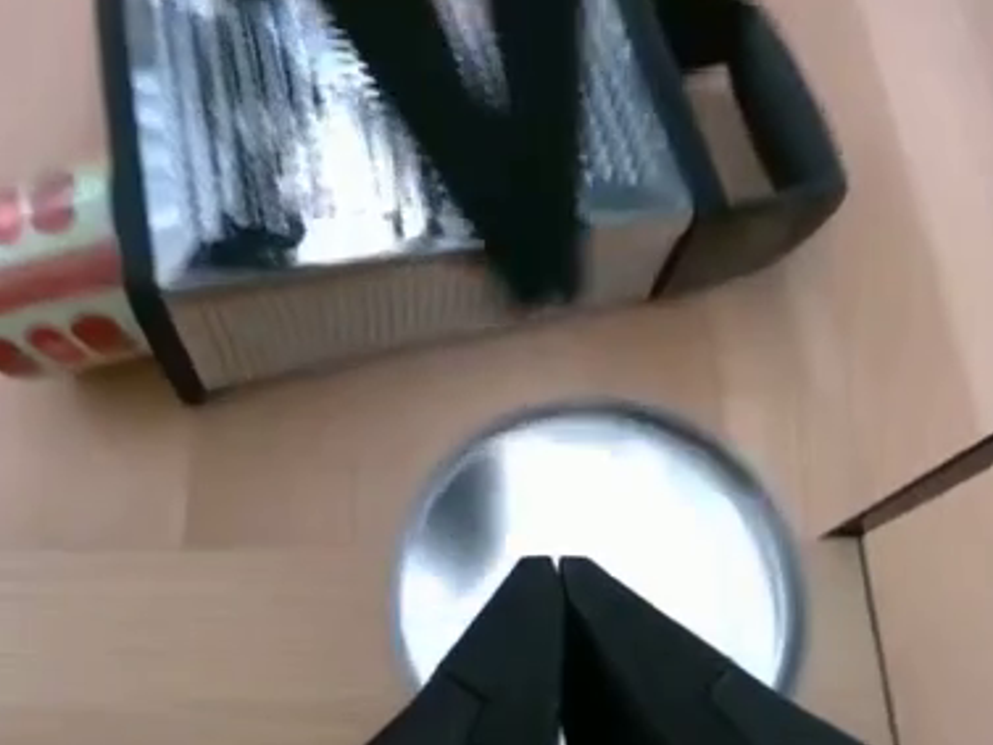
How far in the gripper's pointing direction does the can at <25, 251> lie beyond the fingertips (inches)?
6.0
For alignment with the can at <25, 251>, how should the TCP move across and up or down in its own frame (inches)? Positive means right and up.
[-5.6, 1.0]
